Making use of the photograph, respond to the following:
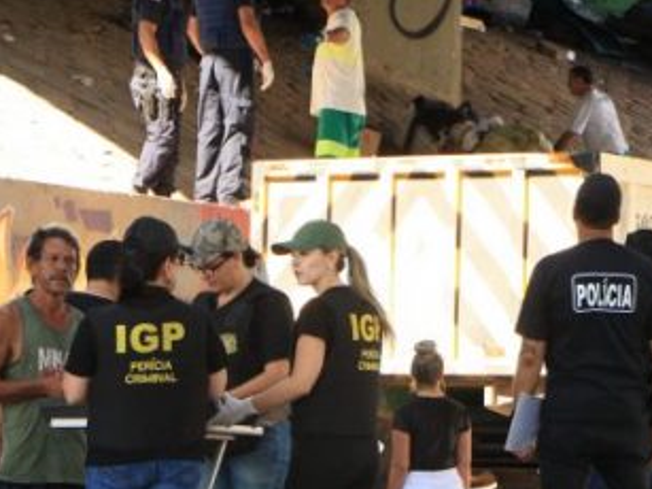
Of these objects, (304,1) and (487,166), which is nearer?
(487,166)

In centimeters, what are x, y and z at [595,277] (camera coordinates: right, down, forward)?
(109, 13, 1138)

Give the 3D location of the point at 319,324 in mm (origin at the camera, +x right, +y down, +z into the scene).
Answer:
(-25, 309, 10902)

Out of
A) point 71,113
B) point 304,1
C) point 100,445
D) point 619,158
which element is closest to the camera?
point 100,445

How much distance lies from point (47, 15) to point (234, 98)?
6453 mm

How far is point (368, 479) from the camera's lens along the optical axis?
36.1 feet

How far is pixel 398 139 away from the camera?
26976mm

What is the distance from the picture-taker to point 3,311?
36.2ft

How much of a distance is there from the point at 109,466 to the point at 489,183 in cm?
658

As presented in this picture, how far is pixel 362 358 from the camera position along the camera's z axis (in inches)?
434

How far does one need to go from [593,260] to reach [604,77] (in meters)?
23.5

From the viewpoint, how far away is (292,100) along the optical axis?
27.6m

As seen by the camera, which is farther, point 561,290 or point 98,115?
point 98,115

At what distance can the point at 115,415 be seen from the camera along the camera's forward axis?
10.2 metres

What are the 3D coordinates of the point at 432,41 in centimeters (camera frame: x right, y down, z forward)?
(114, -217, 3000)

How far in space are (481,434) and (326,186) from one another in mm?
1803

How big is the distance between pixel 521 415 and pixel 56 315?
1.96m

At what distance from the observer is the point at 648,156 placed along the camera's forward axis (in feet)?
103

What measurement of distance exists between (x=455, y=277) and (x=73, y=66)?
30.9ft

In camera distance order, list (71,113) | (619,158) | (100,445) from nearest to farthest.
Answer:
(100,445), (619,158), (71,113)

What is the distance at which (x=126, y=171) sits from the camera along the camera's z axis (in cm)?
2226

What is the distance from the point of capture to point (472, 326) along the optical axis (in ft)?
54.2

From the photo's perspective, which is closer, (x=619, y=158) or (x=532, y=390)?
(x=532, y=390)
